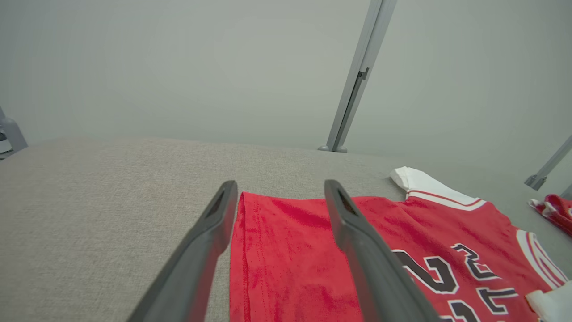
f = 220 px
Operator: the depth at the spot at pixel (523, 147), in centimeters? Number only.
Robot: 88
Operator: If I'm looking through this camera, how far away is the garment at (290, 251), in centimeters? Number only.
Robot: 22
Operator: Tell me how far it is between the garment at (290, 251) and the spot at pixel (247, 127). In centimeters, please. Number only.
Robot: 53
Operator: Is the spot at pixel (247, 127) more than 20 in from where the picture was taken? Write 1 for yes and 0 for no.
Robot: 1
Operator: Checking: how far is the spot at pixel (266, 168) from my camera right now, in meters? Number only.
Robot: 0.35
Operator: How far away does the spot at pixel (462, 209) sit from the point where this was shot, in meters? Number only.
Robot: 0.32
